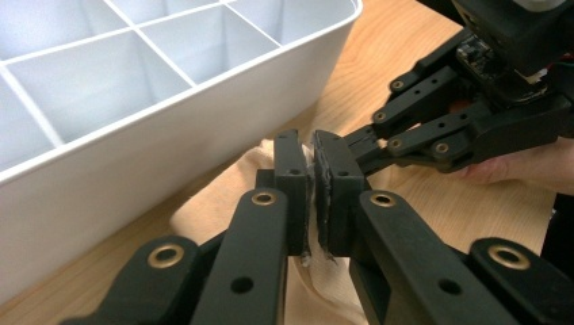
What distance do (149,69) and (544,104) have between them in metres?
0.195

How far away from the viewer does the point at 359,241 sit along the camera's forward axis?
0.079m

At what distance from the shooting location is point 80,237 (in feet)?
0.421

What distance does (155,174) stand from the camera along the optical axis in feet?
0.438

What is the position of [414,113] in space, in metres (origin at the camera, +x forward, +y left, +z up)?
(0.163, -0.071, 0.028)

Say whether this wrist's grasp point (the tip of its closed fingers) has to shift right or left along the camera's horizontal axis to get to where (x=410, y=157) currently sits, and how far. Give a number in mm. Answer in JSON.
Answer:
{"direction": "right", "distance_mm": 54}

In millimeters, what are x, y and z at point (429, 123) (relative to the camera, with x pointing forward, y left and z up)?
(147, -72, 20)

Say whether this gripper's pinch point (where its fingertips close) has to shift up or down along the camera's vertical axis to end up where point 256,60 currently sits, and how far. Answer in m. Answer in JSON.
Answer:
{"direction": "up", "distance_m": 0.046}

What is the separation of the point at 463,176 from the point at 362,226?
4.68 inches

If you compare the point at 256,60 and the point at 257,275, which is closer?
the point at 257,275

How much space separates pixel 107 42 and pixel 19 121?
5.7 centimetres

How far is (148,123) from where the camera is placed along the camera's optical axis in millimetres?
104

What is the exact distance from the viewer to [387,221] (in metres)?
0.067

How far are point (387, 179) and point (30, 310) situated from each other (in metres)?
0.206

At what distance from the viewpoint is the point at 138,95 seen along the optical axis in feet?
0.612

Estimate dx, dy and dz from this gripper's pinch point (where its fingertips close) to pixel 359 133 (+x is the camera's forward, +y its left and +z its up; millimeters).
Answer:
(56, -31, 19)

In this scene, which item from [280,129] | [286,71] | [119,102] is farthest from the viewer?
[280,129]

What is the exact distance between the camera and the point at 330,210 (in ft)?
0.270

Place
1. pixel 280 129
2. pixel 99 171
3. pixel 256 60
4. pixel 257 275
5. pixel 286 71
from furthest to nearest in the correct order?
1. pixel 280 129
2. pixel 286 71
3. pixel 256 60
4. pixel 99 171
5. pixel 257 275

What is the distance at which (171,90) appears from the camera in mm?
161

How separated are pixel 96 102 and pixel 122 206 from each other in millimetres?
74

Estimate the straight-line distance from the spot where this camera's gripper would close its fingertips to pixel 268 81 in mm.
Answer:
58

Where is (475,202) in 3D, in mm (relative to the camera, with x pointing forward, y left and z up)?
(210, -136, -29)

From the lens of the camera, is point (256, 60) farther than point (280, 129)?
No

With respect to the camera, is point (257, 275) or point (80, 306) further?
point (80, 306)

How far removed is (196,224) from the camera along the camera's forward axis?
144 mm
